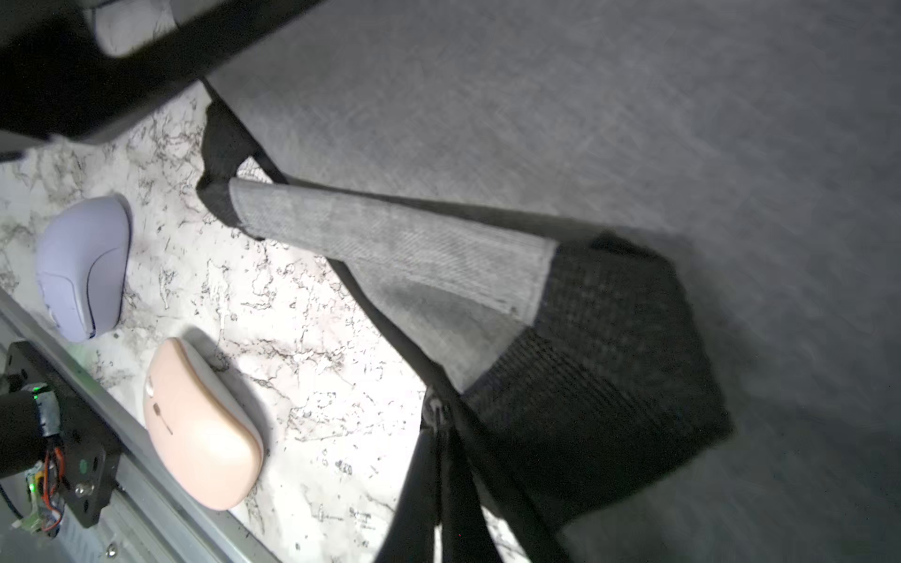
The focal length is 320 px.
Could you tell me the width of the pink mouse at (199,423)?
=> 2.2 inches
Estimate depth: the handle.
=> 3.6 inches
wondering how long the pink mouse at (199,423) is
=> 4.0 inches
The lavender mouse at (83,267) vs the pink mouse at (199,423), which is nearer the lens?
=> the pink mouse
